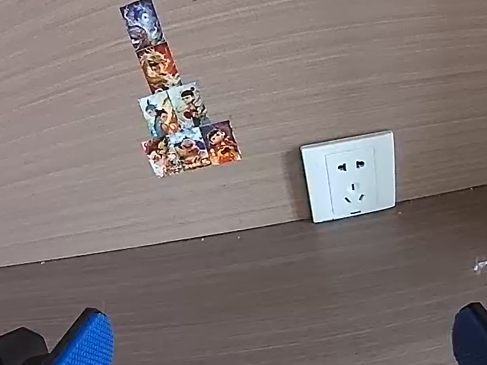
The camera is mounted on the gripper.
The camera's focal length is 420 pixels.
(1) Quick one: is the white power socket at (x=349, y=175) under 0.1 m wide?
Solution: Yes.
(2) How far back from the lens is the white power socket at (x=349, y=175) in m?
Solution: 0.387 m.
